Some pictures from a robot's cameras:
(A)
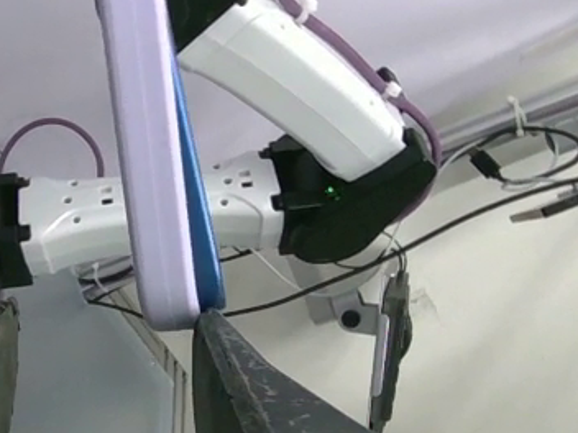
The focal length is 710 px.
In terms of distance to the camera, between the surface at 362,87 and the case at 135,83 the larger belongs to the surface at 362,87.
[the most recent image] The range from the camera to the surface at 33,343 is 727 mm.
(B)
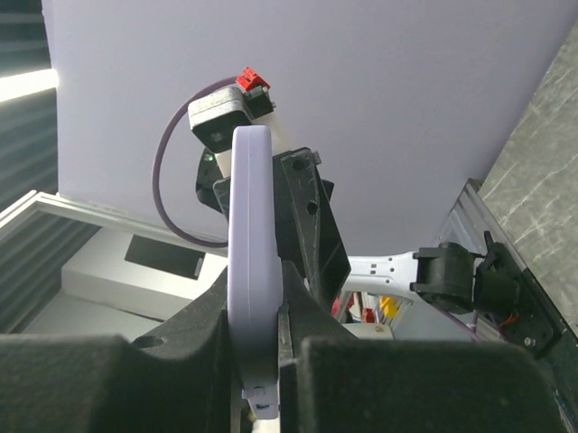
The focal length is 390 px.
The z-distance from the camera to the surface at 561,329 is 481 mm.
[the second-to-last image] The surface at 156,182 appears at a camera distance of 146 mm.
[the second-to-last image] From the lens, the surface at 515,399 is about 1434 mm away.
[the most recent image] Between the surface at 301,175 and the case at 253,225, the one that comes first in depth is the case at 253,225.
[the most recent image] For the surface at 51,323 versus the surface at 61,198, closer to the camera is the surface at 61,198.
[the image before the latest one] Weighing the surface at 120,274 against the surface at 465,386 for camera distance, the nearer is the surface at 120,274.
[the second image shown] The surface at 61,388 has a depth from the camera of 31 mm.
